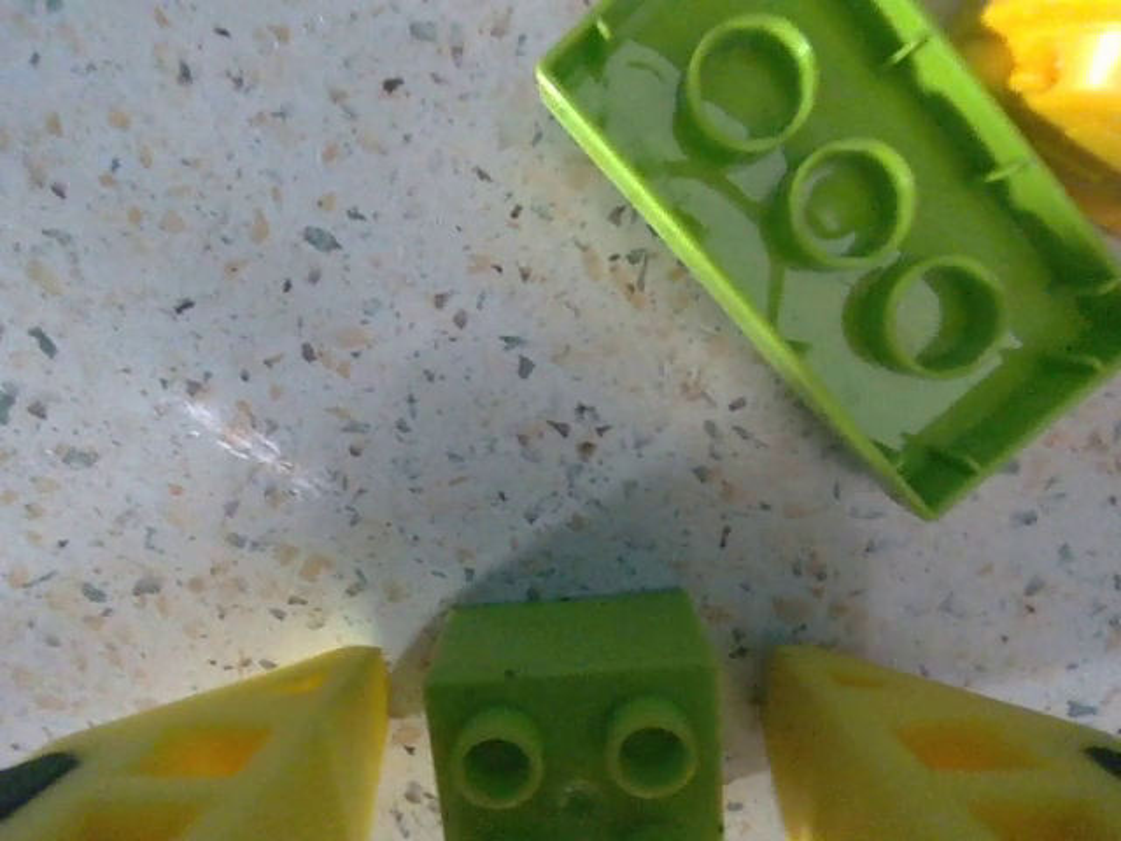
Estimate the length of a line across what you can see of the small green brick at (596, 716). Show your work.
True span ≈ 3.1 cm
Edges: (428, 719), (720, 715)
Span in pixels = sqrt((720 - 428)^2 + (719 - 715)^2) = 292 px
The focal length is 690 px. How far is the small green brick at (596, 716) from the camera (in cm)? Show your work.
Distance from the camera = focal length * true span / span in pixels = 690 * 3.1 / 292 = 7.3 cm
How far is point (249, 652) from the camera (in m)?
0.09
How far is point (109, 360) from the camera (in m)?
0.09
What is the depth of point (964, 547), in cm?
9.0
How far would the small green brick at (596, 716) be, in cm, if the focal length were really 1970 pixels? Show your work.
Distance from the camera = focal length * true span / span in pixels = 1970 * 3.1 / 292 = 20.9 cm
